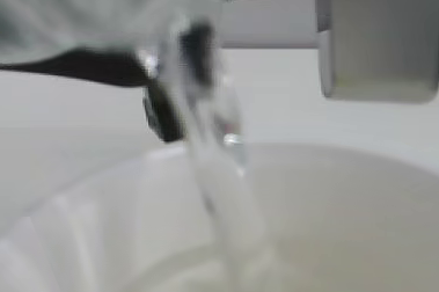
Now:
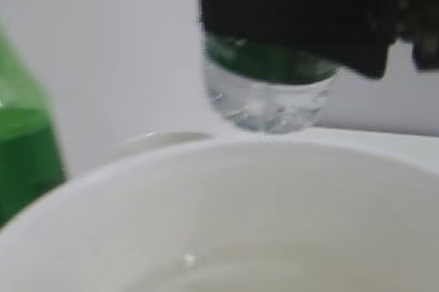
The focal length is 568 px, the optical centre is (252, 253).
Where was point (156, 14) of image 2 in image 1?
out of view
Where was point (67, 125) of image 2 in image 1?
out of view
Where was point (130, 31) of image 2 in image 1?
out of view
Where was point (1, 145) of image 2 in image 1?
out of view
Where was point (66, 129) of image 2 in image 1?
out of view
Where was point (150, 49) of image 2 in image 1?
out of view
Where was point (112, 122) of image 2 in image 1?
out of view
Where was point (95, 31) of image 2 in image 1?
out of view
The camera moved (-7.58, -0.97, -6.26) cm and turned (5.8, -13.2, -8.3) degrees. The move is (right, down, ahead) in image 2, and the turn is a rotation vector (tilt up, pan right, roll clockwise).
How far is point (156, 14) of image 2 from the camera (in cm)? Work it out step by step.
Match in image 1: out of view, so can't triangulate
Estimated depth ≈ 54.2 cm
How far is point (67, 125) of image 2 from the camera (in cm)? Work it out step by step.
Match in image 1: out of view, so can't triangulate
Estimated depth ≈ 48.4 cm
